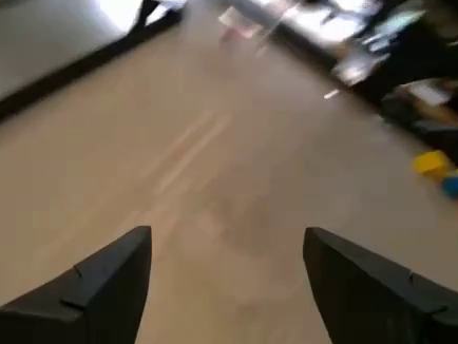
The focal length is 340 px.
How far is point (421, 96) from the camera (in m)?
0.691
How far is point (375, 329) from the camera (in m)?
0.070
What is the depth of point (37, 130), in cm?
41.7
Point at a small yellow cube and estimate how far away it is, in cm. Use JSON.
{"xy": [432, 161], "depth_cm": 60.8}
